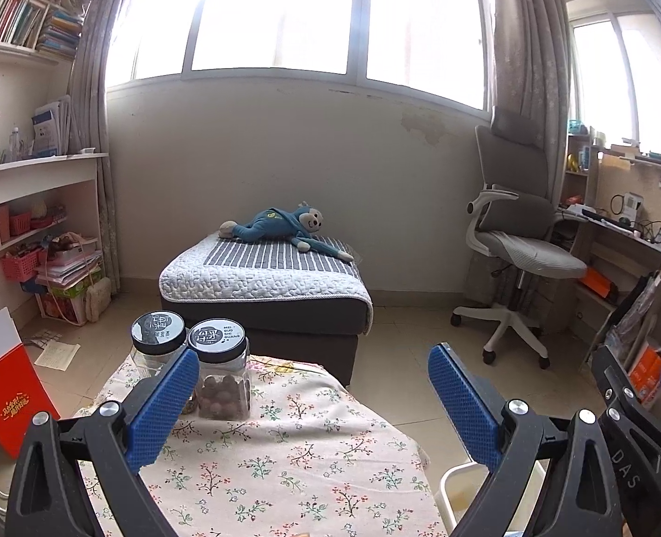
Input: Figure out the depth difference between the surface at x=299, y=161 and the closer surface at x=291, y=409
I need it in inches. Number only.
Output: 27.6
Input: Figure out the depth difference between the surface at x=112, y=171 and the closer surface at x=229, y=404
I need it in inches. Number only.
Output: 24.0
Input: So how far away from us is the surface at x=432, y=158 in this picture (inches)? Number only.
Output: 48.3
Input: How far back from the lens is the surface at x=175, y=192 (inches)? Number only.
Output: 44.1
